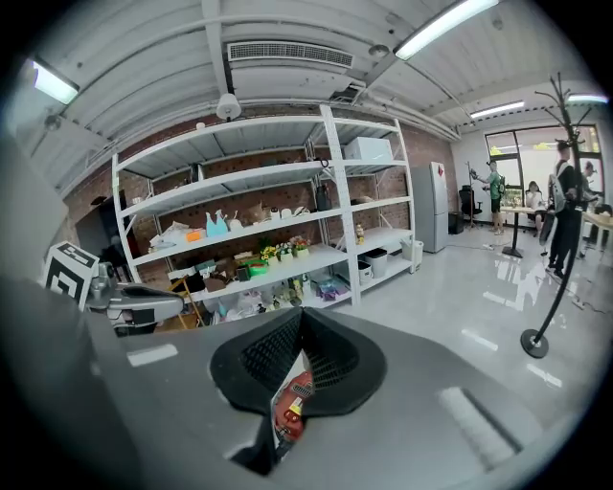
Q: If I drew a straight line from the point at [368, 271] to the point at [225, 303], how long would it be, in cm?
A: Close to 159 centimetres.
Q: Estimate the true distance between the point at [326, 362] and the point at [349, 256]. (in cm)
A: Just about 125 centimetres.
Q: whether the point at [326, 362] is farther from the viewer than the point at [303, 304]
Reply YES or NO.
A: NO
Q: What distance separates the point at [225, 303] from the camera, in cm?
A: The camera is 147 centimetres from the point at [225, 303].
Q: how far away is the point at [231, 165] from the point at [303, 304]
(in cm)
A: About 167 centimetres, straight-line.
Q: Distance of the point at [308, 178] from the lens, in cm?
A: 156 centimetres from the camera.
